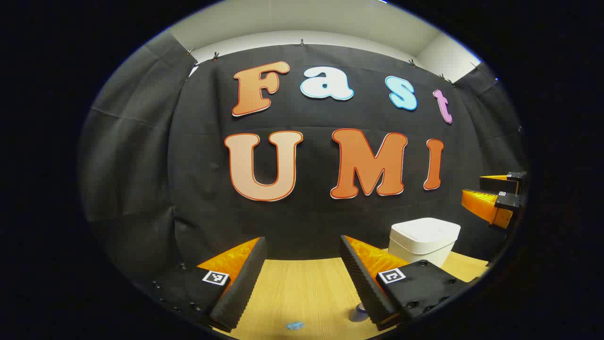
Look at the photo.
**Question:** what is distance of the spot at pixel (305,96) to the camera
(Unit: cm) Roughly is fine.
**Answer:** approximately 57 centimetres

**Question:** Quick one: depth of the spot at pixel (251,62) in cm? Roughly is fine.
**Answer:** approximately 59 centimetres

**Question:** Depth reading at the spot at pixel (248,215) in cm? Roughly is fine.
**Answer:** approximately 57 centimetres

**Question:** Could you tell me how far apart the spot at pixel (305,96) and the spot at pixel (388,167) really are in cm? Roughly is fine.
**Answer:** approximately 48 centimetres

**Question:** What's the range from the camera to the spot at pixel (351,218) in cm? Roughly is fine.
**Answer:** approximately 56 centimetres

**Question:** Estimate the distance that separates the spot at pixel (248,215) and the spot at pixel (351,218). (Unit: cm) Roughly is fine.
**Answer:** approximately 42 centimetres

